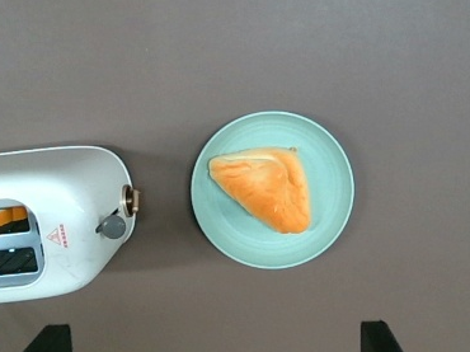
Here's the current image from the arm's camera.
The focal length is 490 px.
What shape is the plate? round
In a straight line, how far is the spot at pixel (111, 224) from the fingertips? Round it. approx. 35 centimetres
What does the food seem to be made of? baked dough or pastry
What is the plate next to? a white toaster-like appliance
